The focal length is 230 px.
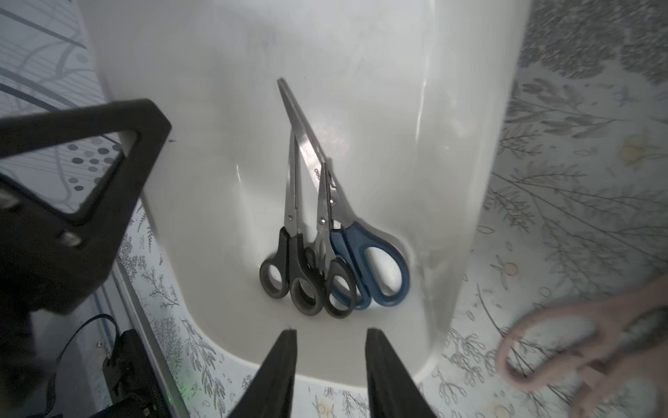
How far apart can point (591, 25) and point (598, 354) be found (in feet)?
0.673

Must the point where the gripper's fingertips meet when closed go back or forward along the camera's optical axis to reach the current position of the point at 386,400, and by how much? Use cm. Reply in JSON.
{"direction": "back", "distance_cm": 2.8}

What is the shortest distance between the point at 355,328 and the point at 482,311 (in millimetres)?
93

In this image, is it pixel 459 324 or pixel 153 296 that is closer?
pixel 459 324

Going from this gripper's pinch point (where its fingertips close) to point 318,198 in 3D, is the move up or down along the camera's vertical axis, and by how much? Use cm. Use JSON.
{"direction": "up", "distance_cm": 5.8}

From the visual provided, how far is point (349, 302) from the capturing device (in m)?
0.187

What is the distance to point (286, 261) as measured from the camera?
0.188 metres

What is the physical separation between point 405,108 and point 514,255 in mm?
125

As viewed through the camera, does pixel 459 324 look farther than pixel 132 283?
No

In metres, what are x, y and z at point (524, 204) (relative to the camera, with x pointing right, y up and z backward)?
(0.138, 0.003, -0.167)

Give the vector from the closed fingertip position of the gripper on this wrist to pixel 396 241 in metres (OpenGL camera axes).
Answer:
(0.046, 0.029, -0.071)

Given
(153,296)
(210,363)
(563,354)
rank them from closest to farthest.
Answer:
(563,354)
(210,363)
(153,296)

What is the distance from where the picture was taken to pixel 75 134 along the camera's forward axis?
93 millimetres

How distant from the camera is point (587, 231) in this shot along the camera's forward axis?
15.2 centimetres

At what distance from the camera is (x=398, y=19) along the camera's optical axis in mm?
118

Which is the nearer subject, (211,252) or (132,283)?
(211,252)

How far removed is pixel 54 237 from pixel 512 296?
246mm

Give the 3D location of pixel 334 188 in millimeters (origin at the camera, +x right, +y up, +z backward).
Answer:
(3, 13, -163)

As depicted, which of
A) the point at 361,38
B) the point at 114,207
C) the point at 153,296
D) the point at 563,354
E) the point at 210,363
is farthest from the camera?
the point at 153,296

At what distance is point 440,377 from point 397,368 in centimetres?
13.8

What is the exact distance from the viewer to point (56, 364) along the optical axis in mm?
375

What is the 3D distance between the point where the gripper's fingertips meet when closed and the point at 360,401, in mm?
139

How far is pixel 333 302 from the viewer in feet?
0.643

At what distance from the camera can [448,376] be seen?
6.73 inches

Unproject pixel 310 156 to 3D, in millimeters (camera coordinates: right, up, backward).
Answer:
(-13, 33, -159)

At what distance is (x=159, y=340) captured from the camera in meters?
0.299

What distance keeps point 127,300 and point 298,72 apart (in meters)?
0.383
